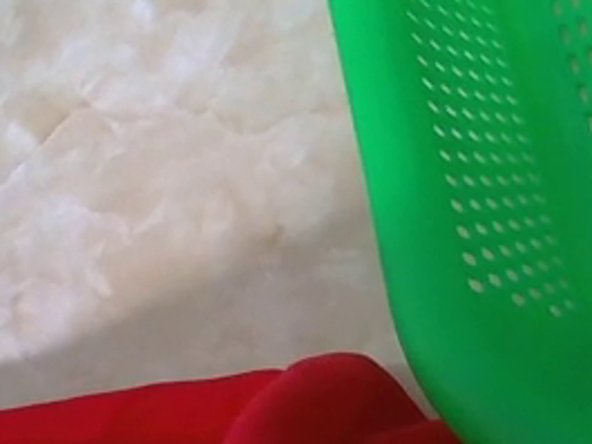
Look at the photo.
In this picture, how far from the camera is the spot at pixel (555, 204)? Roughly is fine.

Roughly 0.28 meters.

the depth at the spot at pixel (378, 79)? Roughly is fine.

Roughly 0.23 meters.

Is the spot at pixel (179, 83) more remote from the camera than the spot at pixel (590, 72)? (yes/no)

Yes.

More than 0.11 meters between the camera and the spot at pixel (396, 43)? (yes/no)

Yes.

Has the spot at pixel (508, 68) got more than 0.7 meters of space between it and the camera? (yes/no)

No.

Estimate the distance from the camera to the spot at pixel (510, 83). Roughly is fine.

Roughly 0.29 meters.

